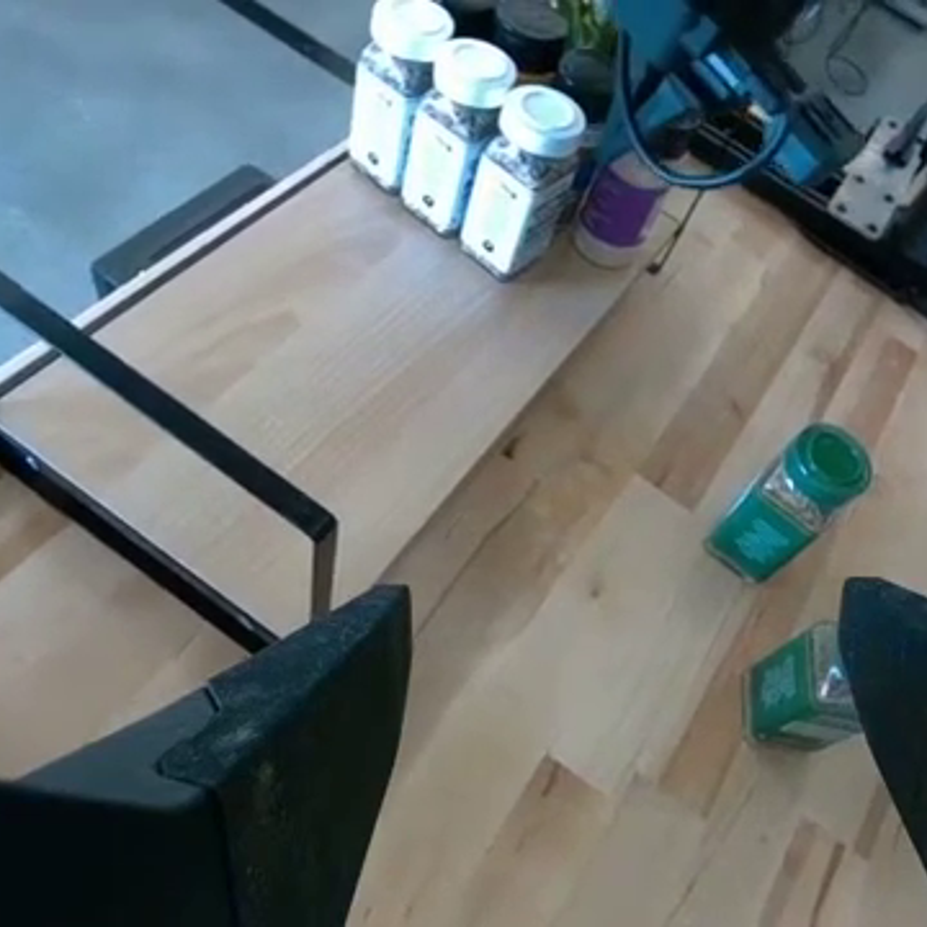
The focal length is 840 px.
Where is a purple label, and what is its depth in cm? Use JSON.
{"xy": [619, 209], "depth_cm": 51.4}
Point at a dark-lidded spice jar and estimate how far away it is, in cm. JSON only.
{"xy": [820, 475], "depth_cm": 42.7}
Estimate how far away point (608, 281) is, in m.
0.546
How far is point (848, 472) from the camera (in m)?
0.430
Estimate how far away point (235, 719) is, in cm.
6.8
